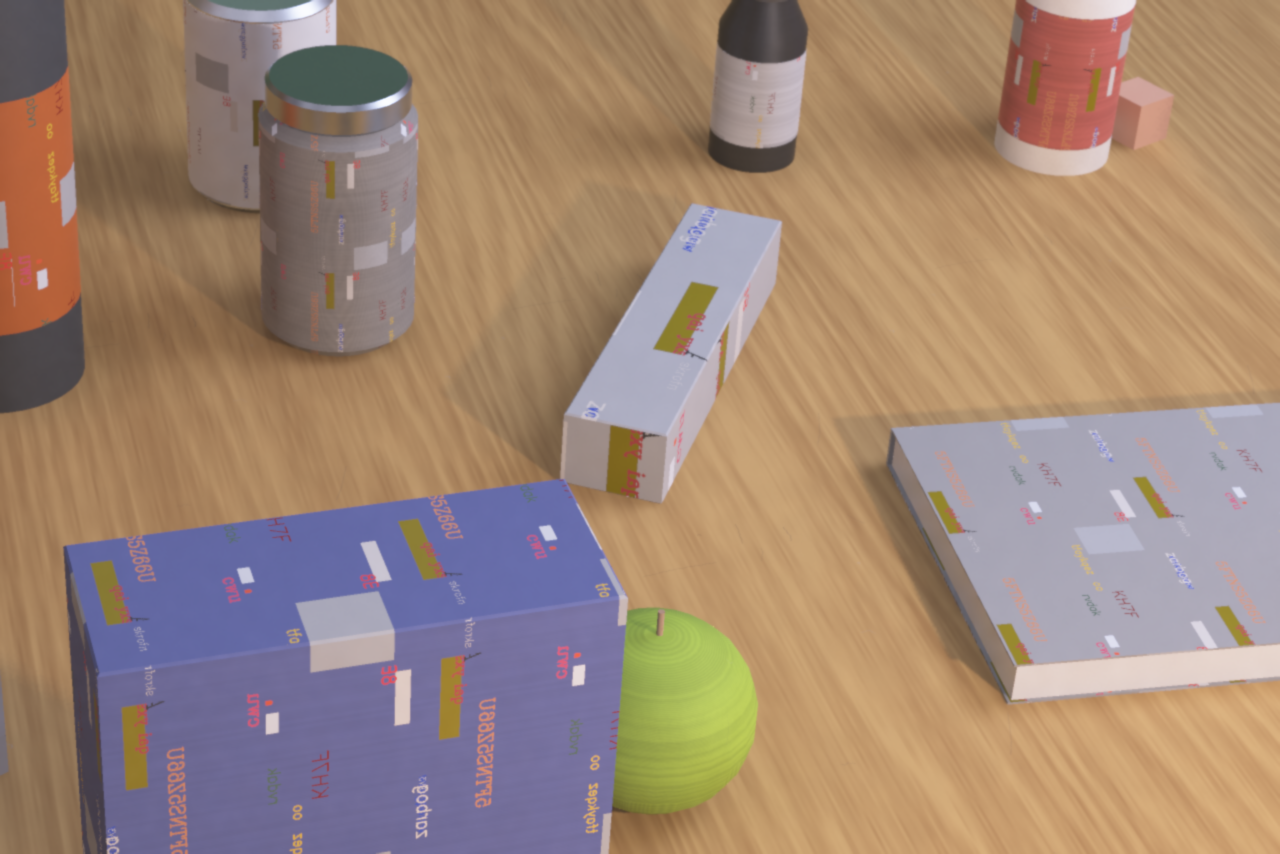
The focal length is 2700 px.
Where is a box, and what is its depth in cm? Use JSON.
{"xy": [670, 354], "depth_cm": 119.3}
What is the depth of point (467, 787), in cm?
78.8
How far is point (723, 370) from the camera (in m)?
1.23
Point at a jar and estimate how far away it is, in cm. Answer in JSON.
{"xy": [337, 199], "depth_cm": 119.0}
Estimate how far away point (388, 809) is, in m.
0.78
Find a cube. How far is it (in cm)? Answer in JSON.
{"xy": [1141, 114], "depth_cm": 145.8}
